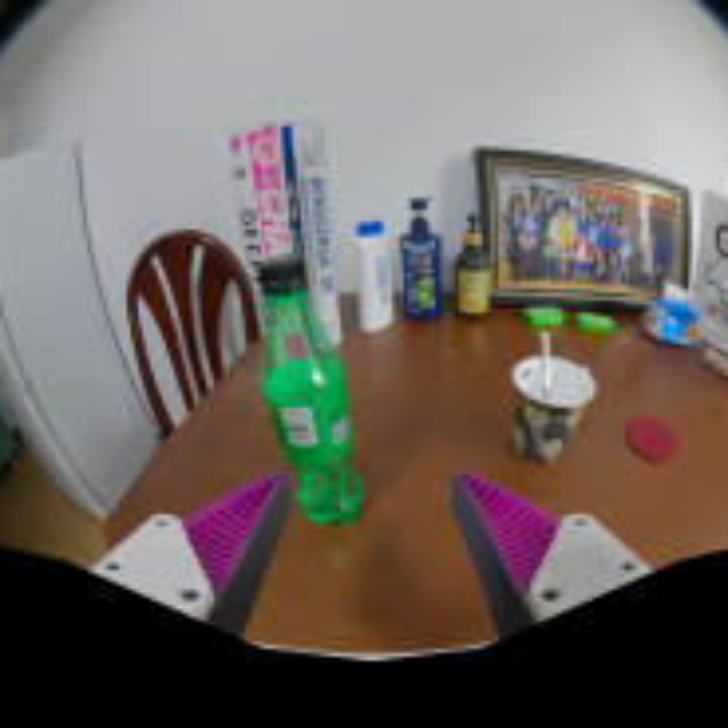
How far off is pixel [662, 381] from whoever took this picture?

42 cm

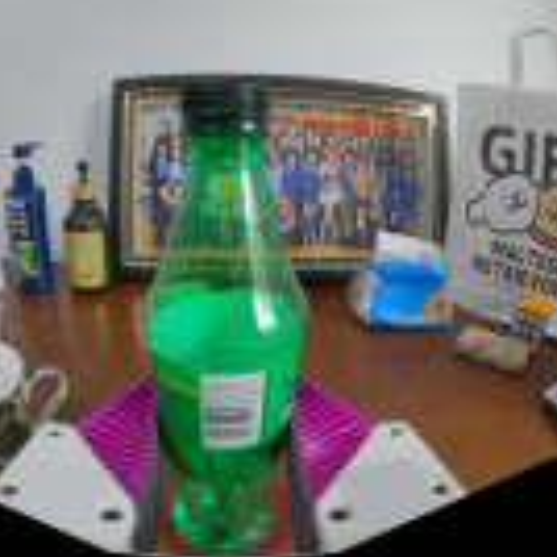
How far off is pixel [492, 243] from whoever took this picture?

48 cm

